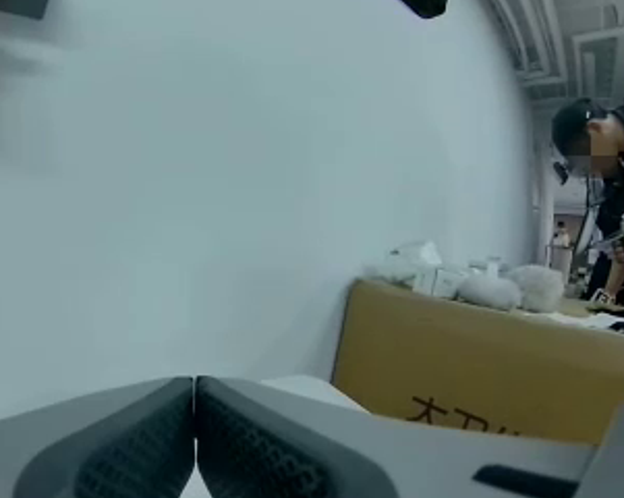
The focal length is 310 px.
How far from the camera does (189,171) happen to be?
477 mm

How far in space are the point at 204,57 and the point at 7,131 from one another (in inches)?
13.76

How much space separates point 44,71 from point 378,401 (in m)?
0.927

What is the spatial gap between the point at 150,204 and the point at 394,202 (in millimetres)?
705

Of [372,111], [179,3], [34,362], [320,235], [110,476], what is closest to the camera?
[110,476]

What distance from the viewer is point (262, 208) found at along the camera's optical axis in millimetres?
596

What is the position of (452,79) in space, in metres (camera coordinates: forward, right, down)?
(1.234, 0.617, -0.667)

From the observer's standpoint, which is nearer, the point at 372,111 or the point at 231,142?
the point at 231,142

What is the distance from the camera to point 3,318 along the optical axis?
0.951 ft

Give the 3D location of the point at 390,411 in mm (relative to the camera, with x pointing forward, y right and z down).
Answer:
(721, 196, 370)

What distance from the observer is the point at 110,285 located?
0.405 metres

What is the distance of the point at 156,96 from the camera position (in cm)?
41.6

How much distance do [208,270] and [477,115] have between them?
152.4cm

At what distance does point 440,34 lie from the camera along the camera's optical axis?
1164 mm

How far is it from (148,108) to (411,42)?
0.951 m

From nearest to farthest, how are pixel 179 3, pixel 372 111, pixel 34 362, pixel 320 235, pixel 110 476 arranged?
pixel 110 476, pixel 34 362, pixel 179 3, pixel 320 235, pixel 372 111

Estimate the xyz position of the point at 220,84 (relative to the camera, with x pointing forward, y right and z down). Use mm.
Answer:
(497, -146, -295)

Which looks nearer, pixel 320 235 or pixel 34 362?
pixel 34 362

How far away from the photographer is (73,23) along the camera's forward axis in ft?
0.988

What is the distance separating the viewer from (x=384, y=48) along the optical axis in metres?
0.858

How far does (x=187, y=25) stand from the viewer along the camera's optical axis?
43.5 cm

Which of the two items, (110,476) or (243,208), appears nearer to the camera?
(110,476)

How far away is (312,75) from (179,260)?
49.4 cm
